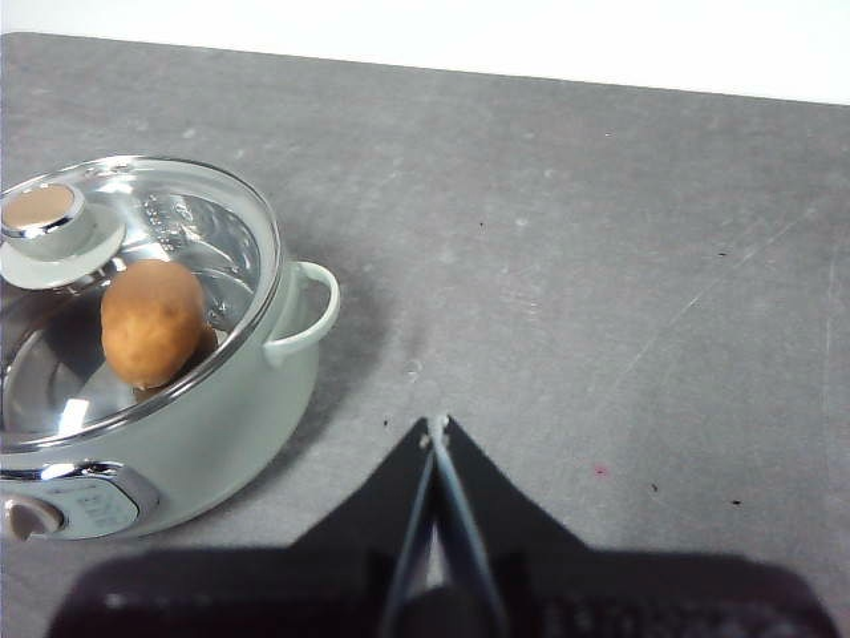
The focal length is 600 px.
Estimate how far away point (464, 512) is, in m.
0.089
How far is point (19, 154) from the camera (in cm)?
68.7
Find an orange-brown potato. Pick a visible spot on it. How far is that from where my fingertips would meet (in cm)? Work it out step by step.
Where the fingertips would meet: at (434, 432), depth ≈ 13.4 cm
Orange-brown potato: at (152, 323), depth ≈ 38.5 cm
Forward = object depth - fingertip depth = 38.5 - 13.4 = 25.1 cm
Right of the fingertips ≈ -18.1 cm
Down from the fingertips ≈ -2.2 cm
Straight-line distance = √(forward² + right² + down²) = √(25.1² + (-18.1)² + (-2.2)²) = 31.0 cm
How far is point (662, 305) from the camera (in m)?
0.515
